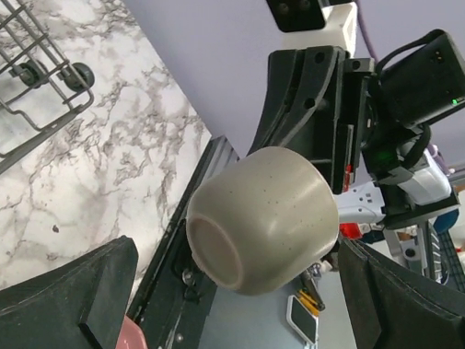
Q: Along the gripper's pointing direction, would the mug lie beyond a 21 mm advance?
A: No.
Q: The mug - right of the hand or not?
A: Yes.
